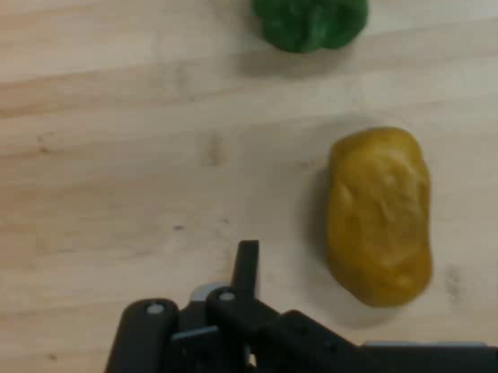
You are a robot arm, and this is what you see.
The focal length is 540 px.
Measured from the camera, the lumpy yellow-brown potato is 27 cm away.
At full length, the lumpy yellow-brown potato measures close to 9 cm.
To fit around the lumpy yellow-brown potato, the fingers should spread 5 cm.
